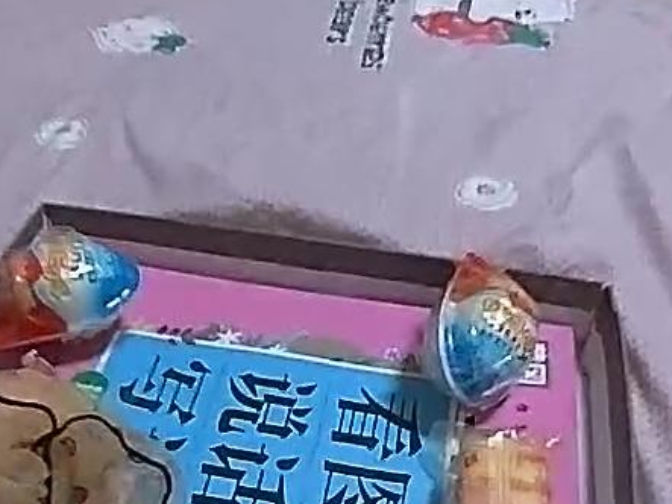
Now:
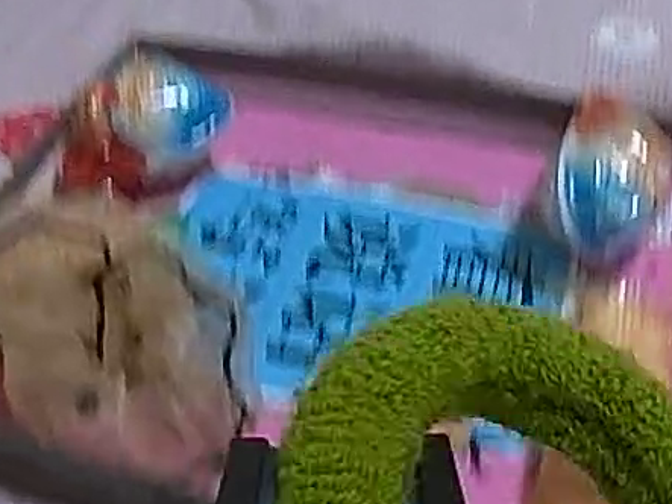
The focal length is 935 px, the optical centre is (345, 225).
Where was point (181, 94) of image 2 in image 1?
[97, 269]
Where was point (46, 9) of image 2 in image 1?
out of view
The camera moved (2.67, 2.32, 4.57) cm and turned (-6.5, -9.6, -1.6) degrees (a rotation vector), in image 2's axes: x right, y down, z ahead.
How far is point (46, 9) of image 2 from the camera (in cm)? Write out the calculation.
Match in image 1: out of view, so can't triangulate
Depth by eye: about 52.0 cm
